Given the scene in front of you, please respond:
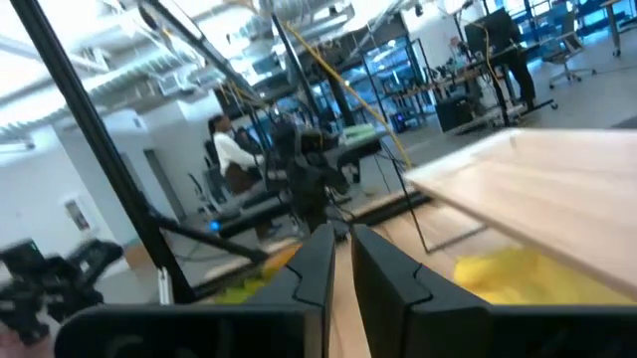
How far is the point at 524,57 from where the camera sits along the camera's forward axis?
13.428 ft

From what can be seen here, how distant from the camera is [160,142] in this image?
16.469ft

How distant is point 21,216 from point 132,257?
160.0 centimetres

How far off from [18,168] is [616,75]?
25.377 ft

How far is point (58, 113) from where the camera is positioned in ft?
13.278

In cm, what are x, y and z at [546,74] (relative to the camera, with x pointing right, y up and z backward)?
(334.3, 155.1, -462.4)

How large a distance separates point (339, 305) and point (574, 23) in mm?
5966

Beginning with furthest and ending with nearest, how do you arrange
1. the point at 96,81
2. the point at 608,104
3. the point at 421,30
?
1. the point at 421,30
2. the point at 96,81
3. the point at 608,104

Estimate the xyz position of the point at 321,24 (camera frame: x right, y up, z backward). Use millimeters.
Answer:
(91, 2346, -4810)

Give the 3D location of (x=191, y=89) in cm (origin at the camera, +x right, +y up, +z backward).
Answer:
(-191.8, 142.4, -496.9)

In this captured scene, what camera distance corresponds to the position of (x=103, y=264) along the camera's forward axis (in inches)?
34.28

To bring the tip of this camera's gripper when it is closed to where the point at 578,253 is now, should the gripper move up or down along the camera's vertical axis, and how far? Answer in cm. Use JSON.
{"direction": "down", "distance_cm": 2.7}

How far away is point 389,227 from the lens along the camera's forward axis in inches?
28.15

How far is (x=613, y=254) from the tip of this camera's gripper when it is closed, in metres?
0.185

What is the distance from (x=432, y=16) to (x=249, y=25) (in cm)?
265.6

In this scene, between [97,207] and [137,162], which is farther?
[137,162]

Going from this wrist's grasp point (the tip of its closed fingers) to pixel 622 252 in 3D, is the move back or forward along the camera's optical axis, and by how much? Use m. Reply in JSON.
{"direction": "forward", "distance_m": 0.079}

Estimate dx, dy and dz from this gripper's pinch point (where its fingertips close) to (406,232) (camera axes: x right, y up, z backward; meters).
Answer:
(0.176, -0.086, -0.555)

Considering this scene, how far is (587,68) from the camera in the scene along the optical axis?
178.94 inches

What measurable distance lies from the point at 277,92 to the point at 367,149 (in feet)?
13.135

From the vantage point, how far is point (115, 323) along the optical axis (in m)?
0.035

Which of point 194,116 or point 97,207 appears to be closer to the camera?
point 97,207

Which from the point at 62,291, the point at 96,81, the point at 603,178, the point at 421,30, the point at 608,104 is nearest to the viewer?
the point at 603,178

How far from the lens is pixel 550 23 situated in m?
4.553

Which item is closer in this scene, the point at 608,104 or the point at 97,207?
the point at 608,104

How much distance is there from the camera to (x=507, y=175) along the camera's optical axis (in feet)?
1.202

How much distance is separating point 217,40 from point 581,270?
4.707 metres
